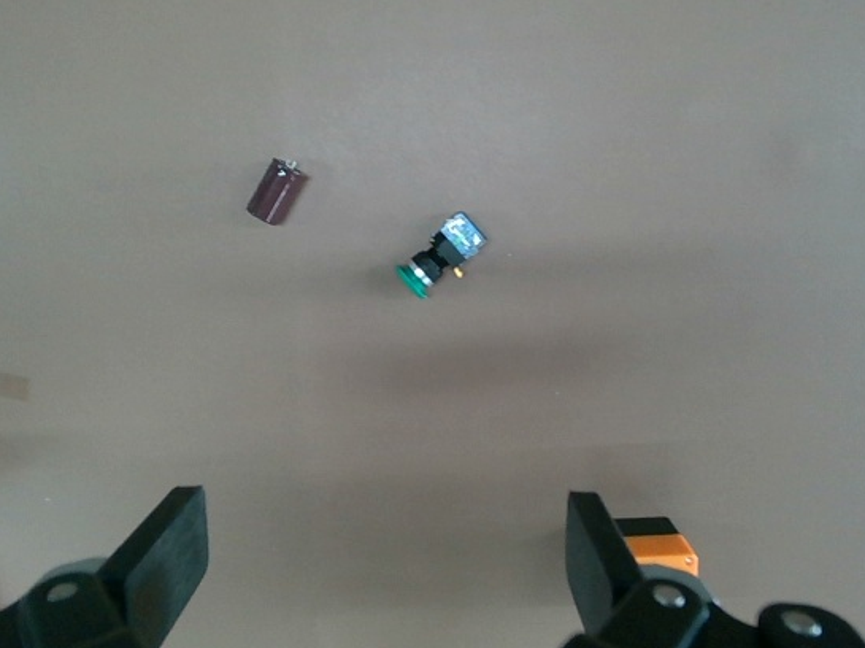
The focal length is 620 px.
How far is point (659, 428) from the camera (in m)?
0.572
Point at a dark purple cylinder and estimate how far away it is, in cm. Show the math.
Pixel: (281, 183)
Opposite edges: (261, 220), (294, 162)
Span in the image = √((294 − 261)² + (220 − 162)²) = 67 px
Real span ≈ 5.8 cm
Depth = focal length × real span / span in the image = 620 × 5.8 / 67 = 53.7 cm
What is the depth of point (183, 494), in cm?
14.6
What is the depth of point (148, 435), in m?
0.581
